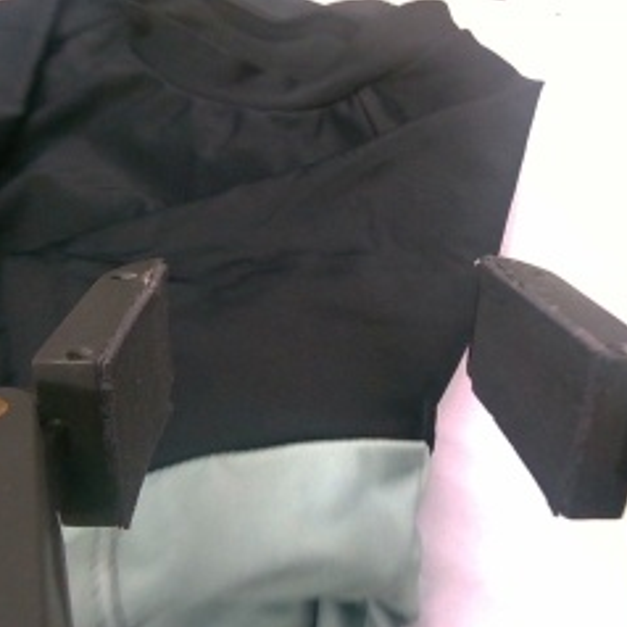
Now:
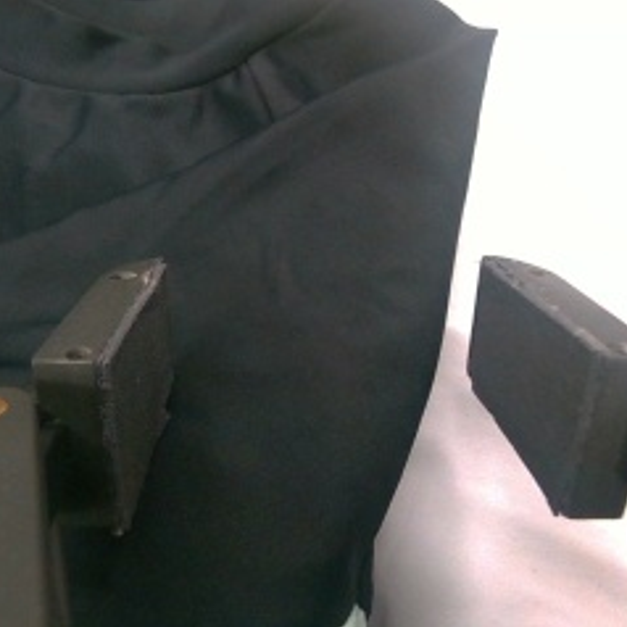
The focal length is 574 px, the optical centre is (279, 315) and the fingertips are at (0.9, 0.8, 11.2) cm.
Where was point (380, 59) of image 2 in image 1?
[457, 97]
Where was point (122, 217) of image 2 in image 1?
[266, 194]
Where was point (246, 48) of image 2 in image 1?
[356, 84]
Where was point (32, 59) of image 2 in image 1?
[199, 81]
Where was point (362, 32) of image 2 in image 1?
[445, 78]
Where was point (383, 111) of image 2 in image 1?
[456, 134]
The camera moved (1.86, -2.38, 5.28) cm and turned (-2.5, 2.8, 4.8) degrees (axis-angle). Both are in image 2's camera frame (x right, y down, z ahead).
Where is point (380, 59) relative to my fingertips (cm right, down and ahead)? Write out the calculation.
Match in image 1: (457, 97)
Lens distortion: small
Without the rotation = (457, 97) rotated by (2.5, -2.8, -4.8) degrees = (410, 58)
Shift in x = 410 - 380 = 30 px
Pixels from centre = 410 - 279 = 131 px
Depth = (focal length · move right - pixels from centre · move ahead) / shift = (574 · 1.86 - 131 · 5.28) / 30 = (1067.64 - 691.68) / 30 = 375.96 / 30 = 12.5 cm
Right of the camera = (x - centre x) · depth / focal length = (380 - 279) · 12.5 / 574 = 2.2 cm
Down from the camera = (y - centre y) · depth / focal length = (59 - 315) · 12.5 / 574 = -5.6 cm
Offset = (right, down, depth) - fingertips = (2.2, -5.6, 12.5) - (0.9, 0.8, 11.2) = (1.3, -6.4, 1.3) cm
Between the fingers? no
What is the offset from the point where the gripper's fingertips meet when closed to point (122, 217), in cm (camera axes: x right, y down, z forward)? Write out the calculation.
Match in image 1: (266, 194)
Lens distortion: small
Without the rotation = (266, 194) rotated by (2.5, -2.8, -4.8) degrees = (226, 170)
Shift in x = 226 - 122 = 104 px
Pixels from centre = 226 - 279 = -53 px
Depth = (focal length · move right - pixels from centre · move ahead) / shift = (574 · 1.86 - (-53) · 5.28) / 104 = (1067.64 - (-279.84)) / 104 = 1347.48 / 104 = 13.0 cm
Right of the camera = (x - centre x) · depth / focal length = (122 - 279) · 13.0 / 574 = -3.6 cm
Down from the camera = (y - centre y) · depth / focal length = (217 - 315) · 13.0 / 574 = -2.2 cm
Offset = (right, down, depth) - fingertips = (-3.6, -2.2, 13.0) - (0.9, 0.8, 11.2) = (-4.5, -3.0, 1.8) cm
Between the fingers? no
